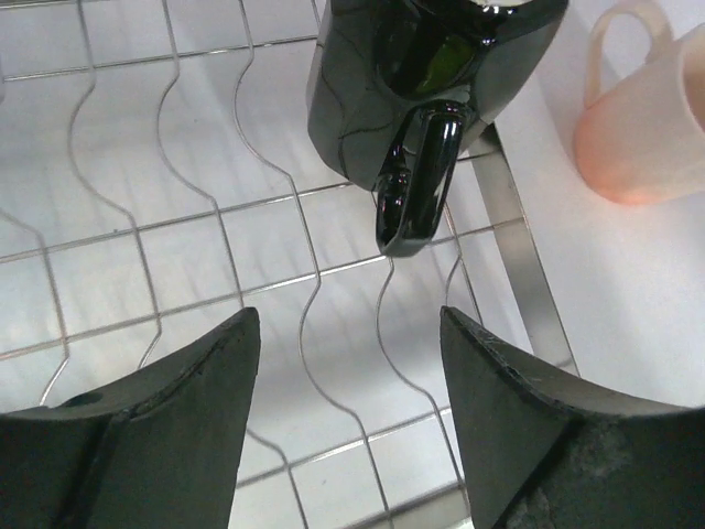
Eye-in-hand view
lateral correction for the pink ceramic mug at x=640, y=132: right
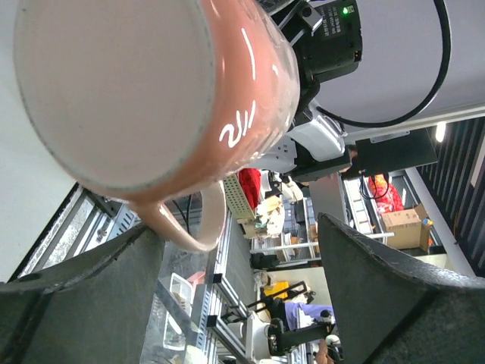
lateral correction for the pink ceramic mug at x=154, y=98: left
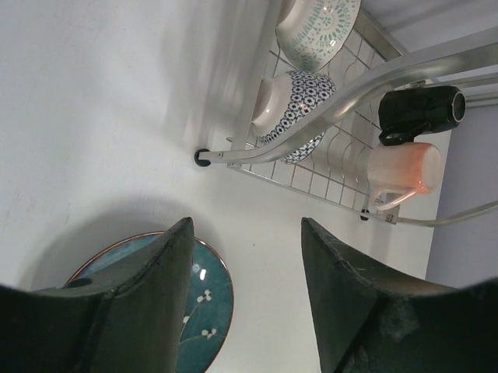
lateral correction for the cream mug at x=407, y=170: right
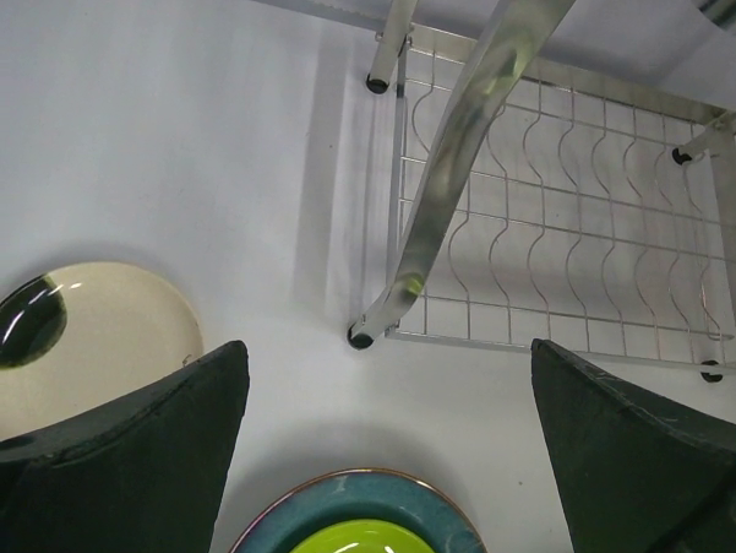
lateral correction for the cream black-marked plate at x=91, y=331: left
